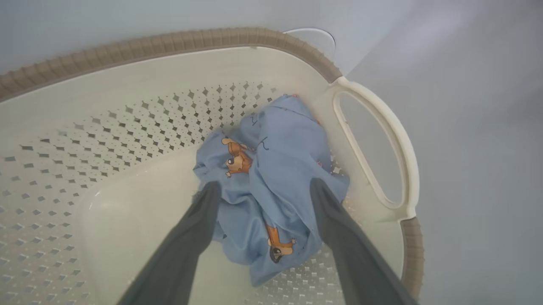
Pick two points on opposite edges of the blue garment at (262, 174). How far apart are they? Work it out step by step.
Real size ~ 13.9 cm
Endpoints: (238, 129), (308, 257)
Size in pixels = sqrt((308 - 238)**2 + (257 - 129)**2) = 146 px
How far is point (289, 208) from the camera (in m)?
0.163
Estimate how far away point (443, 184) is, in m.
0.313
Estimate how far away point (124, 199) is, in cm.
22.7
